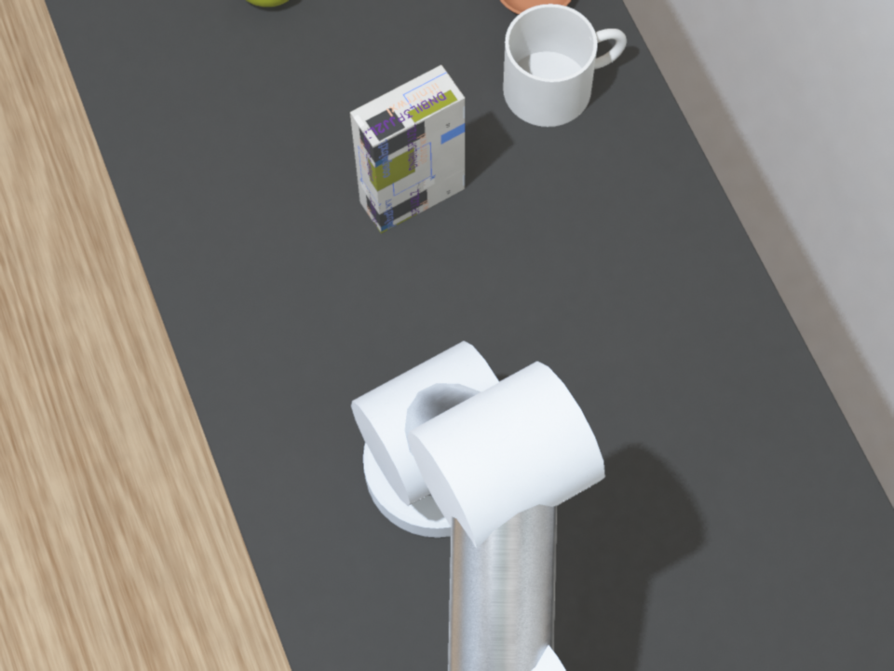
The depth of the mug seen at 553,56 is 5.7 ft.
Relative to the point at 493,253, the point at 169,554 is further back by 2.4 ft.
In camera coordinates, the box seen at 410,148 has a depth of 5.1 ft.
